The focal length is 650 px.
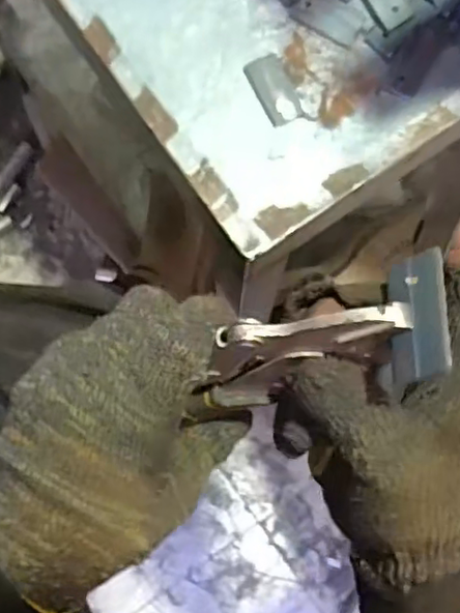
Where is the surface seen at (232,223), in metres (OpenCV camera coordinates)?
(0.002, -0.053, 0.440)

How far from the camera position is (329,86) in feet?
1.539

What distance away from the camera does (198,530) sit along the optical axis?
0.879m

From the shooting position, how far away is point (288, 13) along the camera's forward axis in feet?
1.585

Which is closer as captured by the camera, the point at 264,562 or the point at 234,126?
the point at 234,126

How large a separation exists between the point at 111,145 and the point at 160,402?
65.1cm

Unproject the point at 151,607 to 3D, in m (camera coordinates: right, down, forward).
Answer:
(-0.106, 0.406, 0.840)

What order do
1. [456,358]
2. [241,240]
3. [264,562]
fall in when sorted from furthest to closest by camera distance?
[264,562]
[241,240]
[456,358]

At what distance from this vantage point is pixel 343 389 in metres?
0.268

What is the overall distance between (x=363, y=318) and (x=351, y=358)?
0.100 feet

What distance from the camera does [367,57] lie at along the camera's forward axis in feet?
1.554

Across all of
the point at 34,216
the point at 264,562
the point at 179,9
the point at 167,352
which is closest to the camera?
the point at 167,352

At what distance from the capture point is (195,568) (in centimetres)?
86.2

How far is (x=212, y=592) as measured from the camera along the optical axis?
2.798 feet

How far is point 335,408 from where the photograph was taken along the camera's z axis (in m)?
0.268

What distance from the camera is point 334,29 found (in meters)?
0.479

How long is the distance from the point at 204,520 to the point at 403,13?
660mm

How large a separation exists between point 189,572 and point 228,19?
681 mm

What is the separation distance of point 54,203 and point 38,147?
8.8 centimetres

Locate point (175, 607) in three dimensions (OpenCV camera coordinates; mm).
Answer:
(-74, 407, 841)

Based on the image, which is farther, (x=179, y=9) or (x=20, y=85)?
(x=20, y=85)

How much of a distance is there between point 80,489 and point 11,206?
796 millimetres

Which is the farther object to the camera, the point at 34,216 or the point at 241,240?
the point at 34,216
